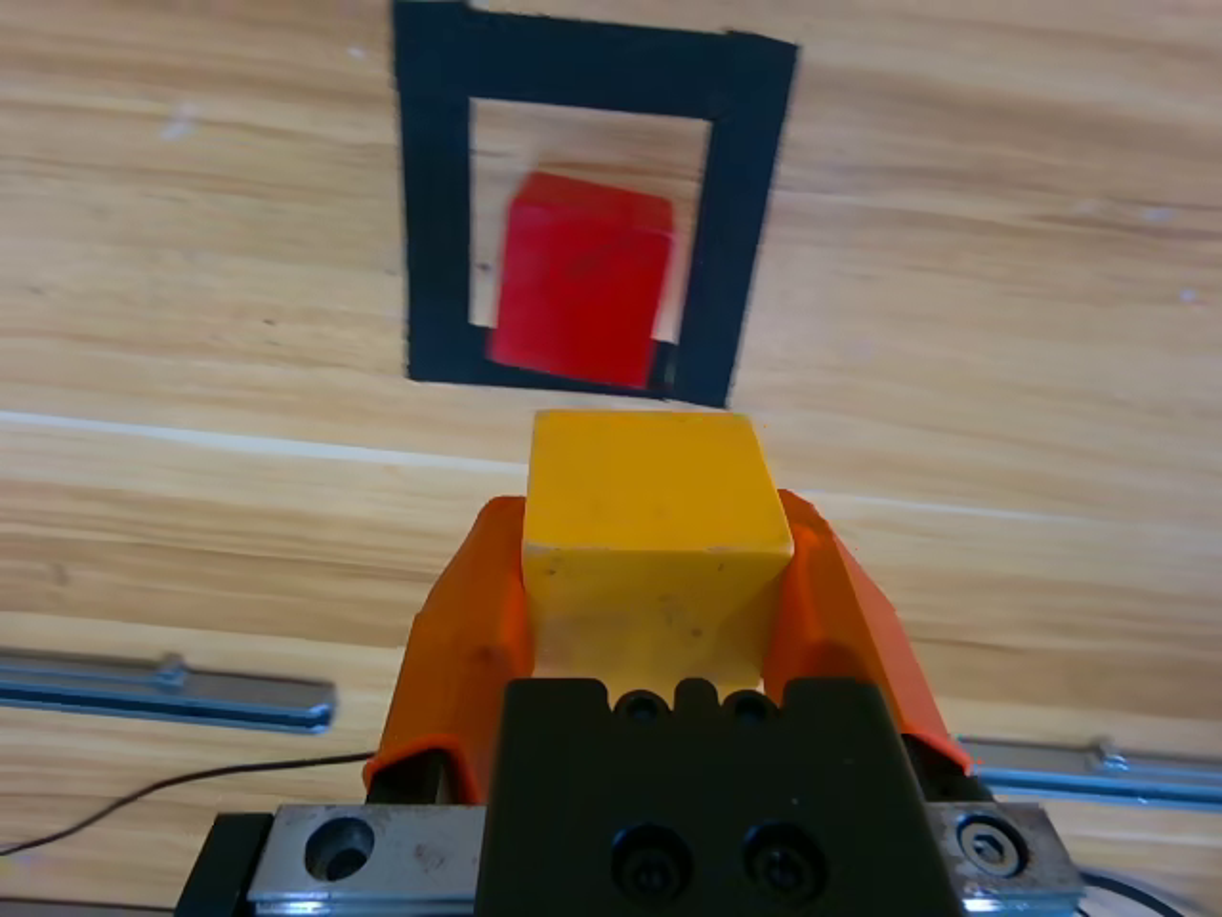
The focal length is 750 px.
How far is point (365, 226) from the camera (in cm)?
21.3
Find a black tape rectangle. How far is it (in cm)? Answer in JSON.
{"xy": [438, 209], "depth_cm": 21.0}
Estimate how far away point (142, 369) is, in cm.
23.8
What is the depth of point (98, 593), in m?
0.288
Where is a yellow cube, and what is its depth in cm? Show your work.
Pixel: (653, 526)
Endpoints: (522, 555), (789, 561)
Apparent size = sqrt((789 - 522)^2 + (561 - 555)^2) = 267 px
Actual size: about 4.0 cm
Distance from the camera = focal length * actual size / apparent size = 750 * 4.0 / 267 = 11.2 cm
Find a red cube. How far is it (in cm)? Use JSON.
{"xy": [579, 279], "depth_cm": 17.7}
